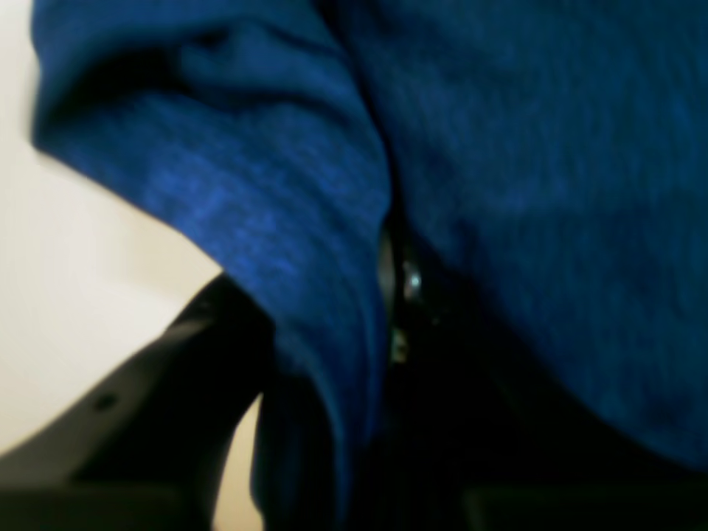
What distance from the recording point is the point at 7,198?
0.15m

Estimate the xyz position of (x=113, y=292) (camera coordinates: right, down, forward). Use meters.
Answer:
(-0.093, 0.010, 0.148)

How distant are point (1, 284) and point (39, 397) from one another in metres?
0.06

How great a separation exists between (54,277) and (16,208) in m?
0.03

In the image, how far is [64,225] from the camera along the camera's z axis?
144 millimetres

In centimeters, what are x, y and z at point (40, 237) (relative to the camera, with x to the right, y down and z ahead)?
(-12.2, -1.1, 14.8)

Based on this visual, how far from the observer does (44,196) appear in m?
0.14

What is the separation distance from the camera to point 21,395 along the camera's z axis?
7.03 inches

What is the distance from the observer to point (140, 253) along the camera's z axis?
0.14 m

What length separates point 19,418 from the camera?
0.18 metres

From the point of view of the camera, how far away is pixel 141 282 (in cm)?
14.5

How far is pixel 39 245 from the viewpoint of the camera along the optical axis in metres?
0.15

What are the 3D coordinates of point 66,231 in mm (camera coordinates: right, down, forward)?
(-109, -13, 145)

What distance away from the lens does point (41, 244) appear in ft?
0.49
